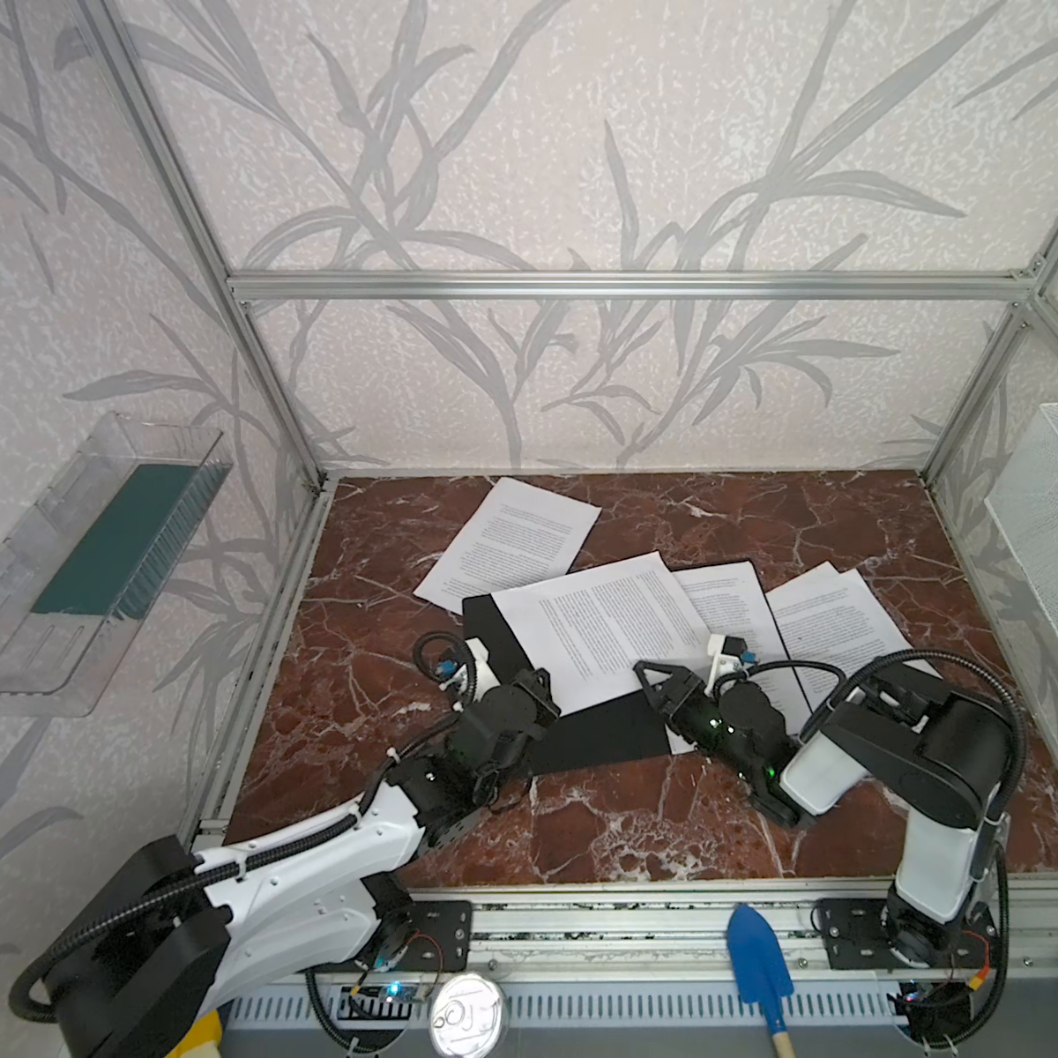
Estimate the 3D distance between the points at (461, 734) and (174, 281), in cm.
73.0
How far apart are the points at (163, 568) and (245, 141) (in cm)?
55.3
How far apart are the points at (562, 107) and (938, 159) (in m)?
0.499
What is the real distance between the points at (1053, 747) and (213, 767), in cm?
122.6
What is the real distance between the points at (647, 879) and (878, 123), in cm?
99.4
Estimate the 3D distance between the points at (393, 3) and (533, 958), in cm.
109.4
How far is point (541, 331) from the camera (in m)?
1.050
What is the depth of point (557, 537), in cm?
114.4
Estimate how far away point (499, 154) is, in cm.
84.8
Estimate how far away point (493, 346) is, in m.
1.069
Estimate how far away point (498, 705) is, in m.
0.639
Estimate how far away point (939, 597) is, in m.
1.077
